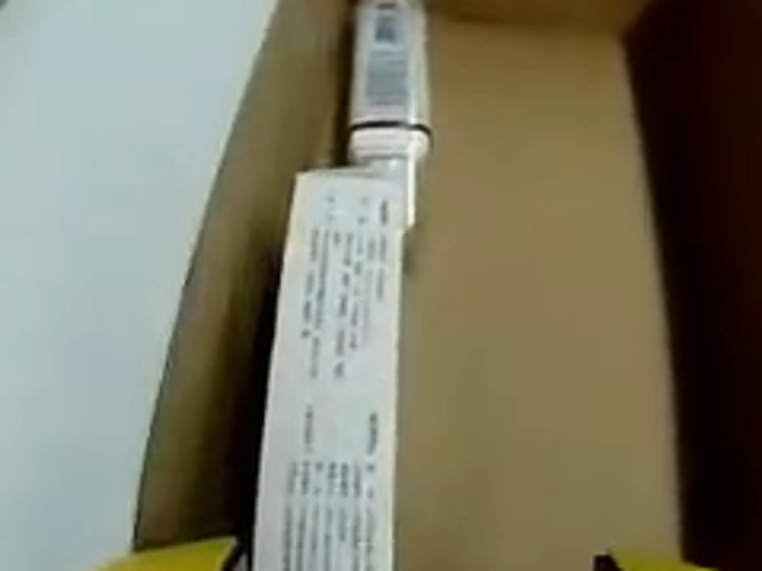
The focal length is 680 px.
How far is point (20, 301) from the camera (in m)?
0.210
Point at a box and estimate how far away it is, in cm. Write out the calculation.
Pixel: (333, 393)
Edge pixels: (264, 422), (395, 428)
Size in pixels = √((395 - 264)² + (428 - 422)²) = 131 px
Physical size ≈ 2.7 cm
Distance = focal length × physical size / size in pixels = 680 × 2.7 / 131 = 14.0 cm
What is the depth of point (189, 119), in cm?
25.8
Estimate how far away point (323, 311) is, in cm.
14.6
